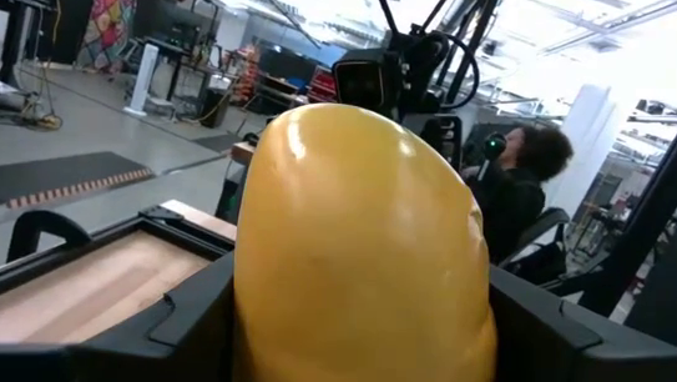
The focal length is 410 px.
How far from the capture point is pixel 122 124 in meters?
4.597

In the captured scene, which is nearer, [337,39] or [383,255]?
[383,255]

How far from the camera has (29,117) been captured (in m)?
3.477

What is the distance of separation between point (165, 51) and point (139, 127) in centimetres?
120.5

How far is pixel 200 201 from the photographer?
10.753 ft

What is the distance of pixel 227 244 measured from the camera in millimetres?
730

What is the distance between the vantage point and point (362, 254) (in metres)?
0.070

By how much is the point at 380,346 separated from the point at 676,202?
26.85 inches

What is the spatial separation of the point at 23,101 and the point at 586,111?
5.674m

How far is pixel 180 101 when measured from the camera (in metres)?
5.620

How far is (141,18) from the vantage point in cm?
518.7

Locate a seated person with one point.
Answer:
(518,194)

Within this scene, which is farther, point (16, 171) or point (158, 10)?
point (158, 10)

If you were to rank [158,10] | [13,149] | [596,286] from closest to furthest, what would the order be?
[596,286] → [13,149] → [158,10]

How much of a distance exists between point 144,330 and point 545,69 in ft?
18.383

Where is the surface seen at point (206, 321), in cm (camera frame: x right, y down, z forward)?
(-2.3, 2.3, 6.9)

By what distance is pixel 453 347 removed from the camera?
0.071 meters

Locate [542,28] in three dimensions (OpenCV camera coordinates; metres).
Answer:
(2.347, -1.871, 4.752)
